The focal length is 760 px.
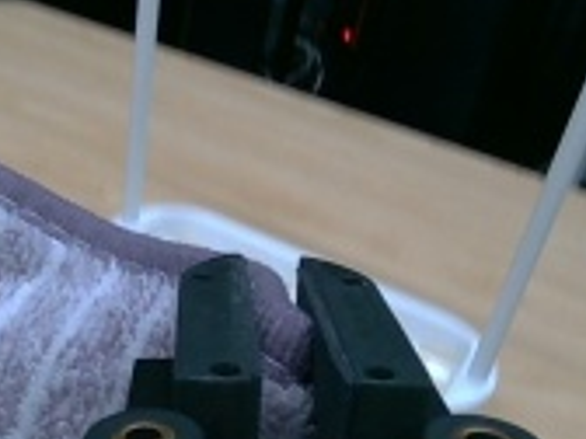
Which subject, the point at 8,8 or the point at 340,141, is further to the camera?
the point at 8,8

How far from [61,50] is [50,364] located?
54.1 cm

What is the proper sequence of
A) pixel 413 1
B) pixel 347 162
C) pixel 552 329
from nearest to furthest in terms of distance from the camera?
pixel 552 329
pixel 347 162
pixel 413 1

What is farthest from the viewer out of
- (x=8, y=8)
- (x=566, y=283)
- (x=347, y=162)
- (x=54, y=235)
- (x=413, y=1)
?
(x=413, y=1)

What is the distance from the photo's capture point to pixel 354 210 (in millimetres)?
440

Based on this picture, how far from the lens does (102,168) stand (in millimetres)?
423

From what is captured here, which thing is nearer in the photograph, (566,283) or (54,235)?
(54,235)

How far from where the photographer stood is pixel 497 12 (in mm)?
1596

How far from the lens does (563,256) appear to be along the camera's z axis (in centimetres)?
44.1

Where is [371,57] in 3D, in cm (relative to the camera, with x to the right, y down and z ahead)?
(21.2, -45.0, 222.2)

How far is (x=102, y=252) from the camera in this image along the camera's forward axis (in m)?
0.110

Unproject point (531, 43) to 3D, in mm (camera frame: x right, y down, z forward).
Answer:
(588, -434, 2023)

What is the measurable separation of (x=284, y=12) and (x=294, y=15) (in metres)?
0.047

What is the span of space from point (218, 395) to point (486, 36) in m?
1.640

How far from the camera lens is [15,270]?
119 millimetres

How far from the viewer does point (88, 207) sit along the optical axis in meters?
0.382

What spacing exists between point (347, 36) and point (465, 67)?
57.6 cm

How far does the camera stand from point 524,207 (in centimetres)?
49.4

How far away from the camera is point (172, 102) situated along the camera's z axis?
1.756 ft

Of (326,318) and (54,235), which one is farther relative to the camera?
(54,235)

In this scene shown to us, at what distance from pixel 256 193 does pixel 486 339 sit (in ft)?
0.641

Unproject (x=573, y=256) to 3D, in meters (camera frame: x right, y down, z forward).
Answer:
(0.156, 0.022, 0.444)

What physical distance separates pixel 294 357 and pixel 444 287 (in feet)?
0.990
